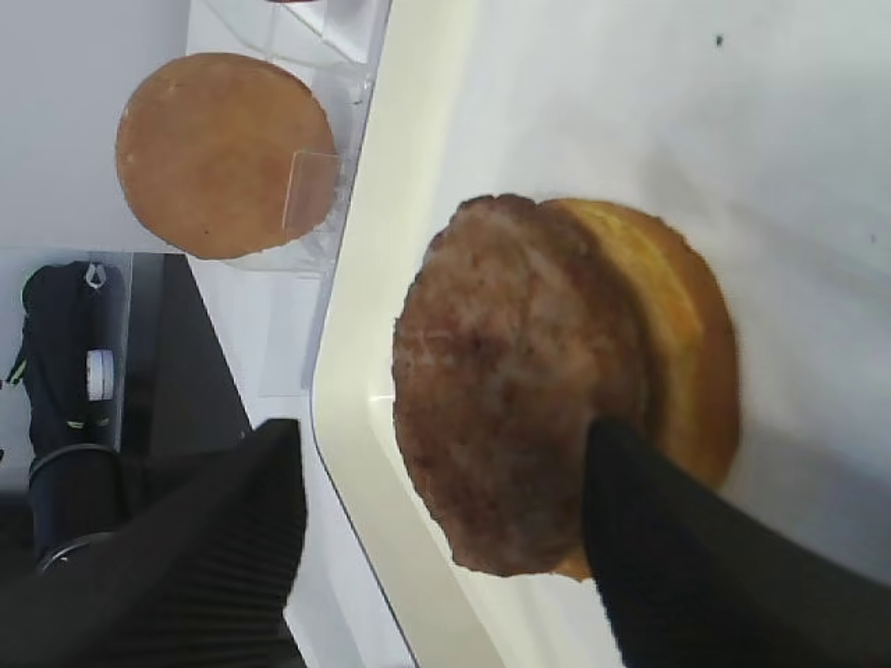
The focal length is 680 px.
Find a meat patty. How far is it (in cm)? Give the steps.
Pixel: (521, 337)
Endpoints: (516, 196), (527, 572)
Size in the image = √((527 - 516)² + (572 - 196)²) = 376 px
Actual size ≈ 8.8 cm
Distance from the camera = focal length · actual size / size in the image = 680 · 8.8 / 376 = 15.9 cm
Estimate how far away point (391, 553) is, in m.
0.257
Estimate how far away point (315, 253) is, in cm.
34.3
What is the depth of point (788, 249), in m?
0.140
